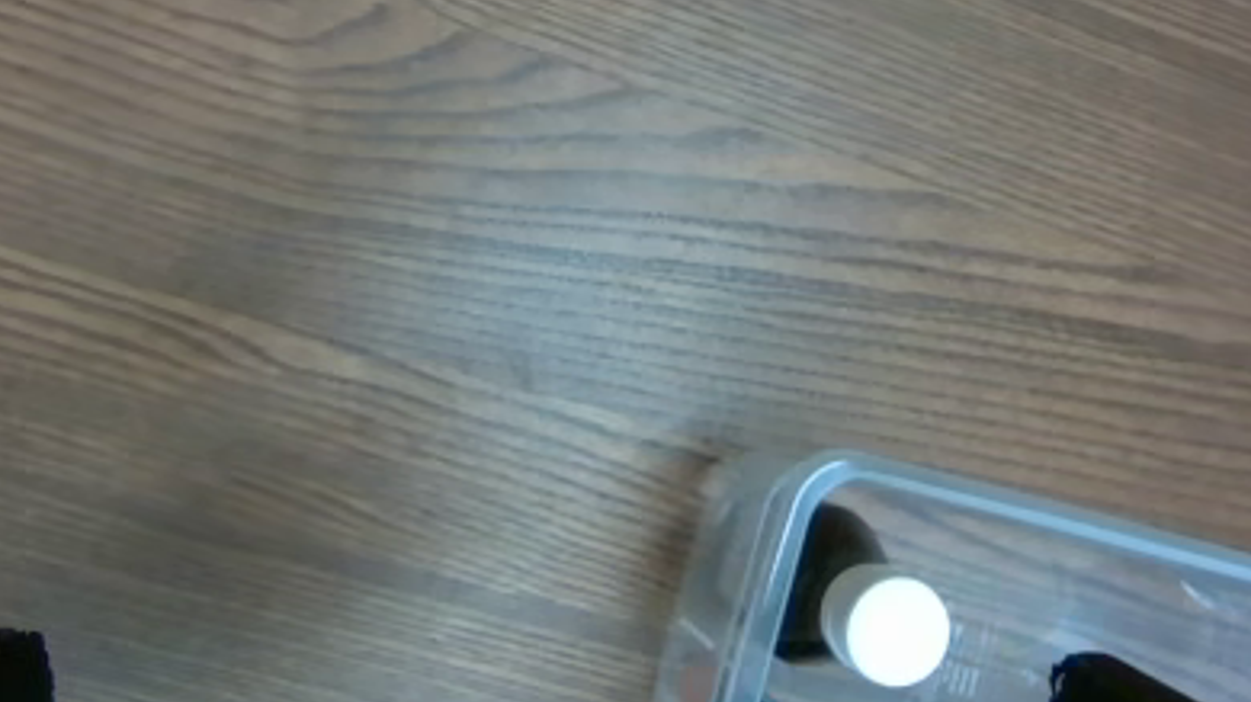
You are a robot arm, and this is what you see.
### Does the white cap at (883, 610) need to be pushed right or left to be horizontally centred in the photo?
Left

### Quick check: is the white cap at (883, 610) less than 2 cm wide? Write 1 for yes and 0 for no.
0

